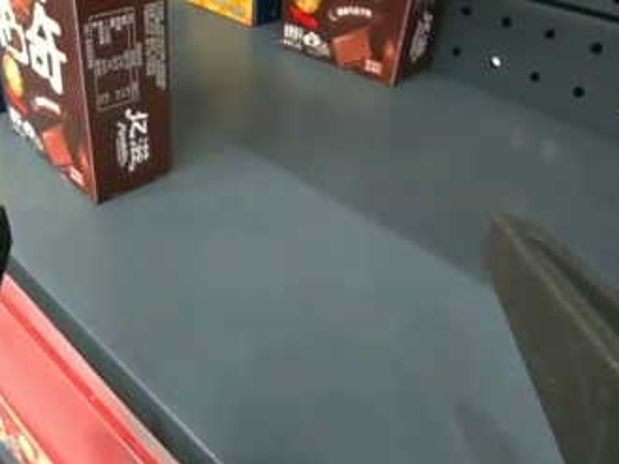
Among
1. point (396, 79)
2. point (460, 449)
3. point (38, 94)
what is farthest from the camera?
point (396, 79)

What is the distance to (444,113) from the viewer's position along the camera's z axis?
1.215 ft

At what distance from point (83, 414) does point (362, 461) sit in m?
0.094

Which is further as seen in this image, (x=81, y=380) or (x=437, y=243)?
(x=437, y=243)

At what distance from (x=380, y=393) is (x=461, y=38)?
26.2 cm

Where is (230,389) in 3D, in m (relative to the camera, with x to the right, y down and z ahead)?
(-0.027, 0.054, 0.206)

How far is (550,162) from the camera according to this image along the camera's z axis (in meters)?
0.337

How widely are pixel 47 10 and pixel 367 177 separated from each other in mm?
165

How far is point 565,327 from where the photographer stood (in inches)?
4.08

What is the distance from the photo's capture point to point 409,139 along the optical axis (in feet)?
1.127

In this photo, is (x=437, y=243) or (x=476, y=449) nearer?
(x=476, y=449)

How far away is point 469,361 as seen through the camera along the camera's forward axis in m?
0.229

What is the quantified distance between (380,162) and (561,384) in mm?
227

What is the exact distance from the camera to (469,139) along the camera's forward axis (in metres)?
0.349

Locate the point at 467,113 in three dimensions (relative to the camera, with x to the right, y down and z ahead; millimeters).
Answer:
(88, -67, 372)

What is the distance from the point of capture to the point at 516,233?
122mm

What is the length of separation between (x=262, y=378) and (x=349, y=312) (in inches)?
1.82

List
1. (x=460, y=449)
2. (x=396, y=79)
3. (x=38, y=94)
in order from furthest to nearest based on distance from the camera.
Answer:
(x=396, y=79), (x=38, y=94), (x=460, y=449)

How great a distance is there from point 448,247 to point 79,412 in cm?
16.6

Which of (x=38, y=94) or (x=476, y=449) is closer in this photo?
(x=476, y=449)

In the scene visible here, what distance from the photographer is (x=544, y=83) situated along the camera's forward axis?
0.377 m

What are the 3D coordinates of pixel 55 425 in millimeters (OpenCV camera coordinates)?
(-95, 73, 217)

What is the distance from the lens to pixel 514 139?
1.155ft
